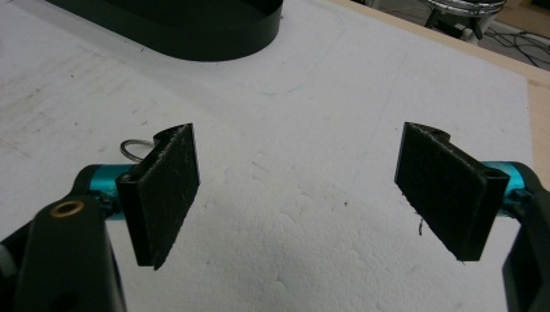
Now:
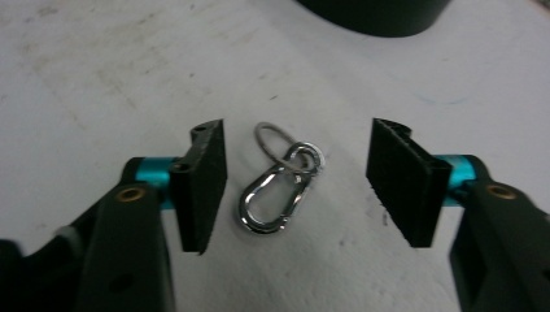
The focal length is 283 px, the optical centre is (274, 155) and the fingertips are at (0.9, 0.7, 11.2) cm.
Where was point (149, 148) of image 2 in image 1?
[45, 182]
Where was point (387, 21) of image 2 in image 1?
[233, 48]
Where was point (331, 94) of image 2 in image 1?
[191, 109]
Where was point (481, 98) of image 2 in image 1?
[314, 82]
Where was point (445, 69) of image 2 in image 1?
[284, 69]
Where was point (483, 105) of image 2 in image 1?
[316, 87]
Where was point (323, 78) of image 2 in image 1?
[184, 100]
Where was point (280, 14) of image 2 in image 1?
[147, 64]
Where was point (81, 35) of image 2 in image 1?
out of view
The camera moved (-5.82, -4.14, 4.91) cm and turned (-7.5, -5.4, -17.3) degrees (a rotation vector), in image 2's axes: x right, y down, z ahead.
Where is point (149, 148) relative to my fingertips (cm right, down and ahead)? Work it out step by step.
In image 1: (45, 182)
Lens distortion: small
Without the rotation = (45, 182) rotated by (7.5, 5.4, 17.3) degrees = (91, 83)
Parallax in y = 83 − 148 = -65 px
Pixels from centre = 83 − 155 = -72 px
Depth = (focal length × move down − pixels from centre × move ahead) / parallax = (283 × (-4.14) − (-72) × 4.91) / (-65) = (-1171.62 − (-353.52)) / (-65) = -818.1 / (-65) = 12.6 cm
Right of the camera = (x − centre x) × depth / focal length = (149 − 274) × 12.6 / 283 = -5.6 cm
Down from the camera = (y − centre y) × depth / focal length = (148 − 155) × 12.6 / 283 = -0.3 cm
From the fingertips = (right, down, depth) − fingertips = (-5.6, -0.3, 12.6) − (0.9, 0.7, 11.2) = (-6.5, -1.0, 1.4) cm
Between the fingers? no
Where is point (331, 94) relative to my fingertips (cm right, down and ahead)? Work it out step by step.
In image 1: (191, 109)
Lens distortion: small
Without the rotation = (191, 109) rotated by (7.5, 5.4, 17.3) degrees = (240, 53)
Parallax in x = 240 − 331 = -91 px
Pixels from centre = 240 − 274 = -34 px
Depth = (focal length × move right − pixels from centre × move ahead) / parallax = (283 × (-5.82) − (-34) × 4.91) / (-91) = (-1647.06 − (-166.94)) / (-91) = -1480.12 / (-91) = 16.3 cm
Right of the camera = (x − centre x) × depth / focal length = (331 − 274) × 16.3 / 283 = 3.3 cm
Down from the camera = (y − centre y) × depth / focal length = (94 − 155) × 16.3 / 283 = -3.5 cm
From the fingertips = (right, down, depth) − fingertips = (3.3, -3.5, 16.3) − (0.9, 0.7, 11.2) = (2.4, -4.2, 5.1) cm
Between the fingers? no
